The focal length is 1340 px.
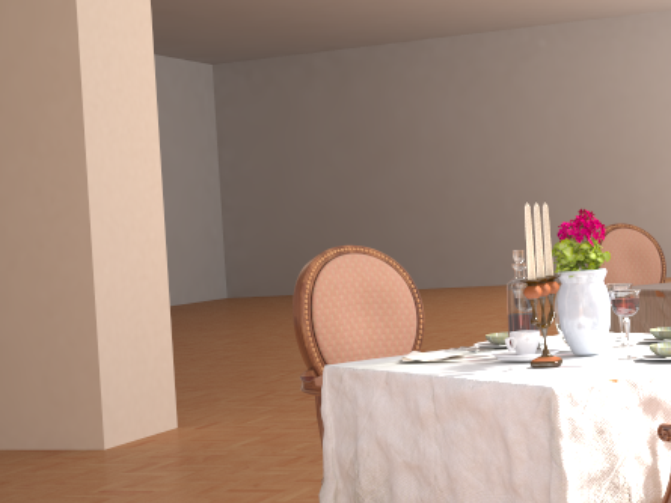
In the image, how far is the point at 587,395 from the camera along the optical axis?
2310mm

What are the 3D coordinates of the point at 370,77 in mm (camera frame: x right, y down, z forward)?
(571, -2842, 21761)

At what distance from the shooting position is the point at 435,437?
2587mm

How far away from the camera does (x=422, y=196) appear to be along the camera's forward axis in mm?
21451

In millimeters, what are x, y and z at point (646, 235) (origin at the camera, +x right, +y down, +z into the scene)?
(1403, -71, 5962)

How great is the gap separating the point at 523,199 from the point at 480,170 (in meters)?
0.85

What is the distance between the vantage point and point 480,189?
21040 millimetres

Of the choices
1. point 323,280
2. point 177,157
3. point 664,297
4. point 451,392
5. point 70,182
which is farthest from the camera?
point 177,157

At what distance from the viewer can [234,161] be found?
22885 mm

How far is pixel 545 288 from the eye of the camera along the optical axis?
2.57 metres

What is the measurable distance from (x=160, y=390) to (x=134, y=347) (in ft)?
1.06

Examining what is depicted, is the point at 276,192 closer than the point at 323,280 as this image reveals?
No

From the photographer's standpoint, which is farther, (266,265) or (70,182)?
(266,265)

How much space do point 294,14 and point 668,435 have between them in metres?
16.4

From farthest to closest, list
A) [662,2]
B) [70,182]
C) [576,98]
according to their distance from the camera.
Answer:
[576,98]
[662,2]
[70,182]

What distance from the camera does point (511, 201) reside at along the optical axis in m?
20.8

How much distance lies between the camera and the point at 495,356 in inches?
107

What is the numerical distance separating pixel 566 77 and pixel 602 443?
18565mm

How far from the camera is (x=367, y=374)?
9.14ft

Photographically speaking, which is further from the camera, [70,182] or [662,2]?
[662,2]

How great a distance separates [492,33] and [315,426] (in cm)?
1495

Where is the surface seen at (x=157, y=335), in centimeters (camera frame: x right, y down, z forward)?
(-91, 43, 700)

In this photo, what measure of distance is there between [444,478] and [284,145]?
20.1m
